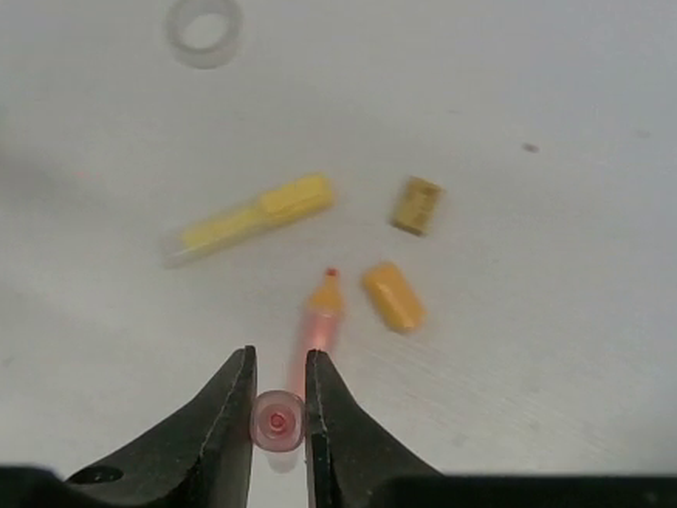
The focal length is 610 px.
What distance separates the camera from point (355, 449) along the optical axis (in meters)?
0.085

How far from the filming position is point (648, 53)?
1.403 ft

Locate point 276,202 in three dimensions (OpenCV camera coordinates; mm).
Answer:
(-40, -33, 394)

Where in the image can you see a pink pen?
(276,422)

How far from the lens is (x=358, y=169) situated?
41.4cm

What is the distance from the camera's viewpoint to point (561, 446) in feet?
1.191

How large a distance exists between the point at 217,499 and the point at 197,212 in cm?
34.5

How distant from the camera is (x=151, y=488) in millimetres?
66

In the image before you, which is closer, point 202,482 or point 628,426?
point 202,482

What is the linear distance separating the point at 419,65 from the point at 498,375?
21.7 centimetres

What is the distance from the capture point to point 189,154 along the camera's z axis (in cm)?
42.3

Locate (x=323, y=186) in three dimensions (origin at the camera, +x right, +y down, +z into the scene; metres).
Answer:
(-0.010, -0.043, 0.398)

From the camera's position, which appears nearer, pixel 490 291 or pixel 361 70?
pixel 490 291

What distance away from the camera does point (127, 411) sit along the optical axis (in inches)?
14.91

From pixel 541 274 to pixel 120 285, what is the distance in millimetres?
276

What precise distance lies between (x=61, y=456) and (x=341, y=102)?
0.985 feet

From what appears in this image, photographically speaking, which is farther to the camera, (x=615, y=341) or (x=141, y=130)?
(x=141, y=130)

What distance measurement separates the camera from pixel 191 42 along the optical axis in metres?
0.444
